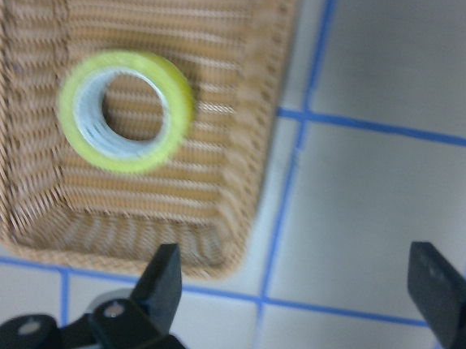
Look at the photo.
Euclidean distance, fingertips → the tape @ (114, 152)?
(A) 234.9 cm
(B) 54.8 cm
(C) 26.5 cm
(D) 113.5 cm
(C)
